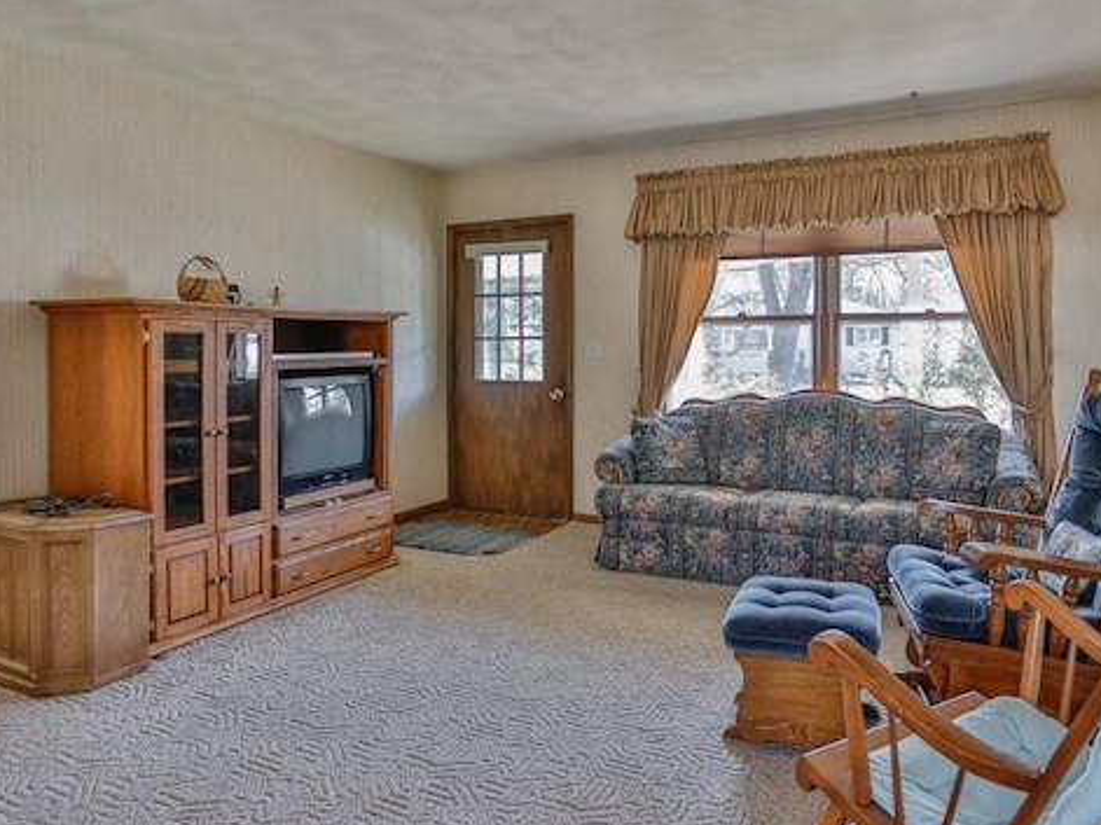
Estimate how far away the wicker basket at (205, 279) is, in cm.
359.0
